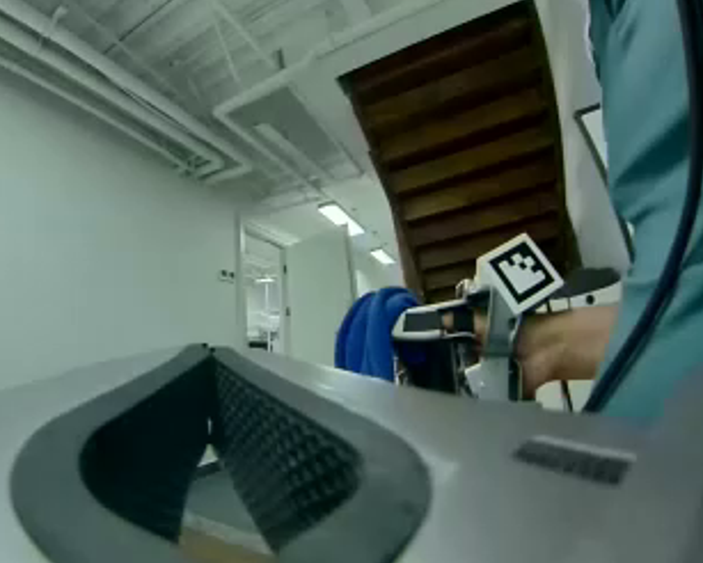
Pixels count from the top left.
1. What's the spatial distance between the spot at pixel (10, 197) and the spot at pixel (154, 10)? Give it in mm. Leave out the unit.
1288
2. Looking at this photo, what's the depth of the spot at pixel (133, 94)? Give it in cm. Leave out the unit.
143.6
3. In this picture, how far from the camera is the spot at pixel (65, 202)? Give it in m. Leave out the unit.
1.366
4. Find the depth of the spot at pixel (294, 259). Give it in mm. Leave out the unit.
3783
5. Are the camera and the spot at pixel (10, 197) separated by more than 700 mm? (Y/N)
Y
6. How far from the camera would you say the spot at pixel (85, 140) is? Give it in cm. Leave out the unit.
148.0
